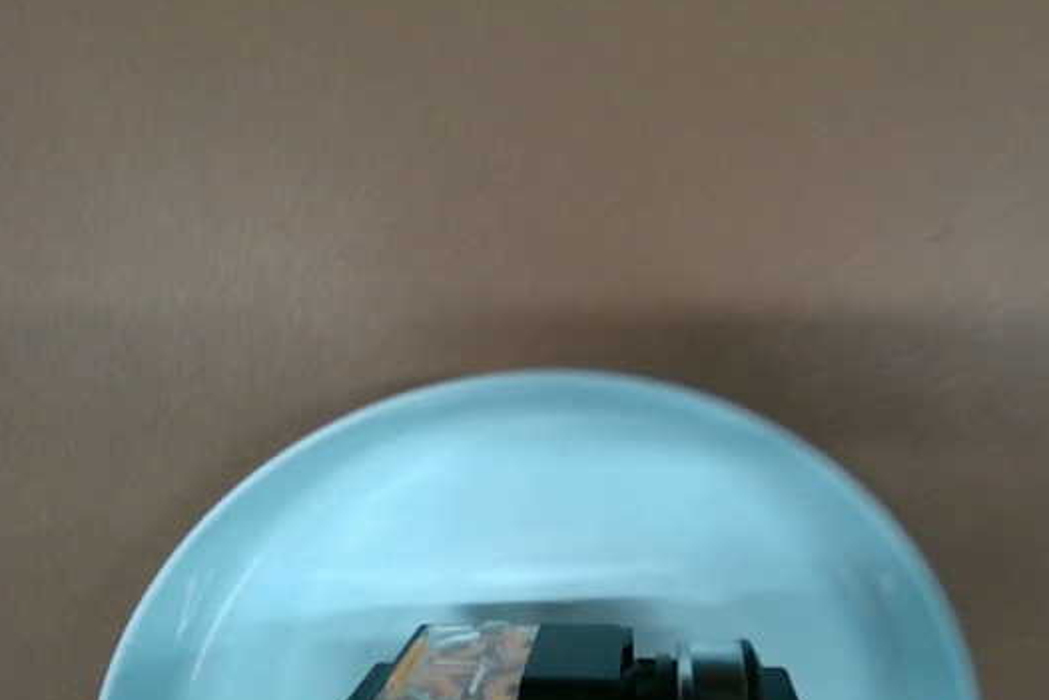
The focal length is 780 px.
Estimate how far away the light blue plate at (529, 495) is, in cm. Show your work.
Real size: about 16.2 cm
Edges: (151, 587), (941, 591)
Size in pixels = sqrt((941 - 151)^2 + (591 - 587)^2) = 790 px
Depth = focal length * real size / size in pixels = 780 * 16.2 / 790 = 16.0 cm
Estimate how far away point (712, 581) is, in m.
0.171
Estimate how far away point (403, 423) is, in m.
0.156
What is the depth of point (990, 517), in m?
0.184
